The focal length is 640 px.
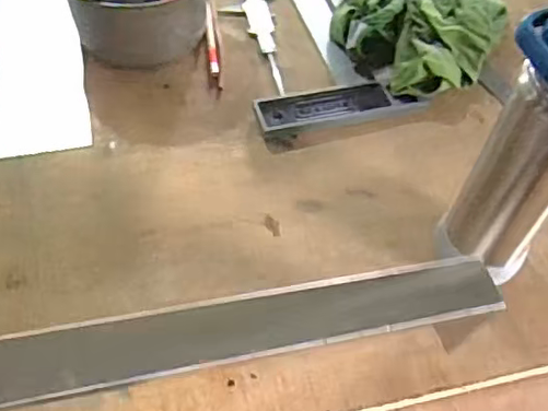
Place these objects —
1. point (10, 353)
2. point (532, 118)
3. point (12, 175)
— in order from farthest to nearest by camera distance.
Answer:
point (12, 175) → point (10, 353) → point (532, 118)

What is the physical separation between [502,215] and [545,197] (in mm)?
38

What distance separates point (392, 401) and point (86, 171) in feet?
1.145

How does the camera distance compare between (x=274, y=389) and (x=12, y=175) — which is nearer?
(x=274, y=389)

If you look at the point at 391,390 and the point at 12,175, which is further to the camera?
the point at 12,175

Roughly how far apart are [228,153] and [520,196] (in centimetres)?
28.4

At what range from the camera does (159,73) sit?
0.699m

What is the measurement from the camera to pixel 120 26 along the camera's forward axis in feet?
2.211

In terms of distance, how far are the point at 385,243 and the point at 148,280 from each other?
0.713 feet

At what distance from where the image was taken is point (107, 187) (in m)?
0.610

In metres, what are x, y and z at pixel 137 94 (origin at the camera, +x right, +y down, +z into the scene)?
(-0.146, -0.119, 0.682)

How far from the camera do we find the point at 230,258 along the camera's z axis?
22.68 inches

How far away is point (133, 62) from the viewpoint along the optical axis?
2.279ft

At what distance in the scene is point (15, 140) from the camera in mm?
639

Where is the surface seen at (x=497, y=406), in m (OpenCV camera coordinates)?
(0.197, 0.177, 0.583)

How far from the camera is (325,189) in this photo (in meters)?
0.631

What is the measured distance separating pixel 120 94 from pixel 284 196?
0.213 meters

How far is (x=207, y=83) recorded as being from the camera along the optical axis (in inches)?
27.50

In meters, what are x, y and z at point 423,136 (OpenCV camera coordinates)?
(0.155, -0.072, 0.670)

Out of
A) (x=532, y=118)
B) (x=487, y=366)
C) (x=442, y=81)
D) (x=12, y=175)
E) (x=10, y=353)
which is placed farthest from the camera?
(x=442, y=81)

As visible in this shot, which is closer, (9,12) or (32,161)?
(32,161)

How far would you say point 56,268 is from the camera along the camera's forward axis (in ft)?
1.845

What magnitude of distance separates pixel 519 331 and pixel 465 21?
346 mm
